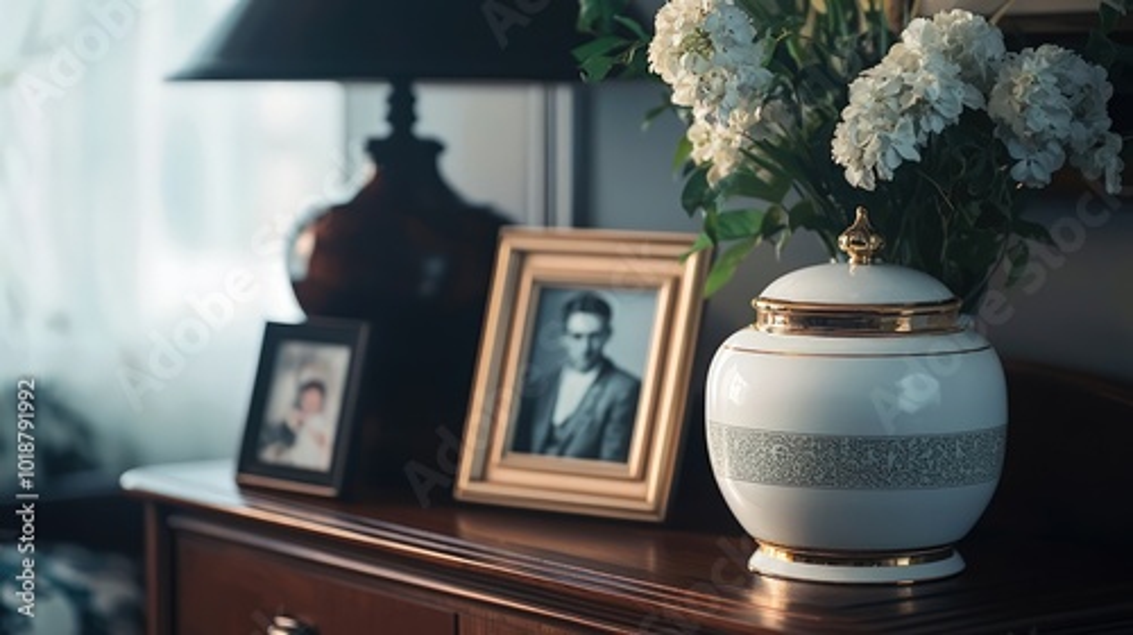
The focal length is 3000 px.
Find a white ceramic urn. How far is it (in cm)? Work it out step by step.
Pixel: (857, 420)
Opposite edges: (857, 579), (862, 212)
Size in the image = sqrt((862 - 857)^2 + (579 - 212)^2) = 367 px
Real size: about 25.4 cm
Depth = focal length * real size / size in the image = 3000 * 25.4 / 367 = 207.6 cm
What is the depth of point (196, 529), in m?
2.613
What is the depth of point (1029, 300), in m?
2.311
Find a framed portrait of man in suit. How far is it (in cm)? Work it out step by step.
Pixel: (583, 373)
Opposite edges: (544, 509), (622, 232)
Size in the image = sqrt((622 - 544)^2 + (509 - 232)^2) = 288 px
Real size: about 23.5 cm
Depth = focal length * real size / size in the image = 3000 * 23.5 / 288 = 244.8 cm
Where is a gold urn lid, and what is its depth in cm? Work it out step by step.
Pixel: (857, 295)
Opposite edges: (753, 302), (959, 300)
Size in the image = sqrt((959 - 753)^2 + (302 - 300)^2) = 206 px
Real size: about 14.3 cm
Depth = focal length * real size / size in the image = 3000 * 14.3 / 206 = 208.3 cm
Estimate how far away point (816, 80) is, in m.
2.232
